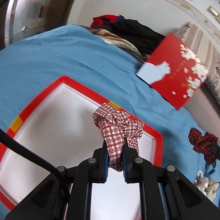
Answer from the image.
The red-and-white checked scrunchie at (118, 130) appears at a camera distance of 11.5 cm.
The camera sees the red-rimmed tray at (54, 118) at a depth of 16.5 cm.
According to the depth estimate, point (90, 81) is 25.4 cm from the camera.
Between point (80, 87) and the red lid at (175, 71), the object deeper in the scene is the red lid at (175, 71).
